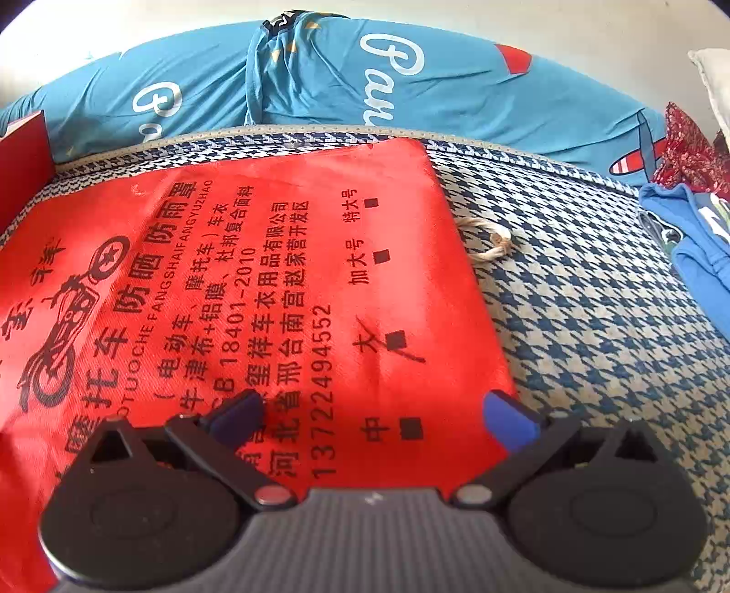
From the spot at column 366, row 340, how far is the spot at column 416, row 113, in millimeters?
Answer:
340
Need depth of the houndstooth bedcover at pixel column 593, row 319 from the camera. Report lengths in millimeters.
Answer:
214
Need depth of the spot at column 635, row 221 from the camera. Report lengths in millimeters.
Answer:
338
